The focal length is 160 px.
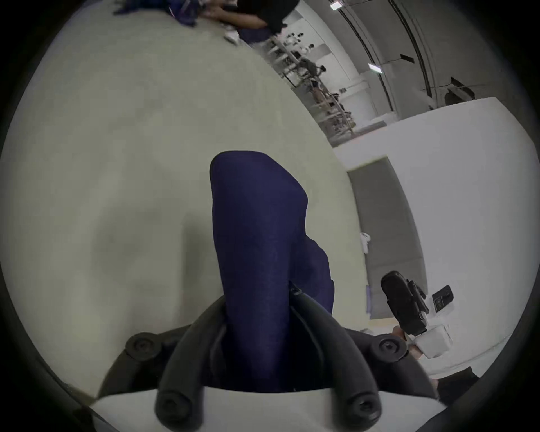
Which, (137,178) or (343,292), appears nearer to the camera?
(137,178)

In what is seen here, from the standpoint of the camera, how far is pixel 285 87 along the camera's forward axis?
0.609 metres

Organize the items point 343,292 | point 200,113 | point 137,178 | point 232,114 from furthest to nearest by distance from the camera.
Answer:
point 343,292 → point 232,114 → point 200,113 → point 137,178

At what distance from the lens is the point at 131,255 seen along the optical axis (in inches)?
3.97

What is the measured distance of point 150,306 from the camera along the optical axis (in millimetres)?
99

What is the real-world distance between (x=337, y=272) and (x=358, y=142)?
1491mm

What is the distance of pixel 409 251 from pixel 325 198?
714 millimetres

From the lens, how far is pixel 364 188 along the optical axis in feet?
3.484

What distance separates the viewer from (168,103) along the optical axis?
151 millimetres

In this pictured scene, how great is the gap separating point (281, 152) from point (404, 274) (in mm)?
938

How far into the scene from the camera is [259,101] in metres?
0.345

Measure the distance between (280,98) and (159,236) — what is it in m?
0.592

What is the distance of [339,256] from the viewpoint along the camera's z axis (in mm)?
487

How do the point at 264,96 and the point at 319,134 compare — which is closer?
the point at 264,96

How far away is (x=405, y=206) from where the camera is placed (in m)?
0.796

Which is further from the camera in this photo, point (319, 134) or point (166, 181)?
point (319, 134)

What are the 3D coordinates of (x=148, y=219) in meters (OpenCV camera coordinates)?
(-0.113, 0.002, 0.121)

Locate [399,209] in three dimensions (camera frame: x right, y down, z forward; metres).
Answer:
(0.837, -0.047, 0.819)

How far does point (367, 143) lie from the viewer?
1.285m

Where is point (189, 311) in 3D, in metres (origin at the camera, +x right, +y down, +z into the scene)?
(-0.079, 0.092, 0.126)

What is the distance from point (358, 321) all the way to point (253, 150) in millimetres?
773

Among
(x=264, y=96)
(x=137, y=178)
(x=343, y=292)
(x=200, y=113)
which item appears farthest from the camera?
(x=343, y=292)

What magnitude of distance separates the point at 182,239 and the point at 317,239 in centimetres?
30.7
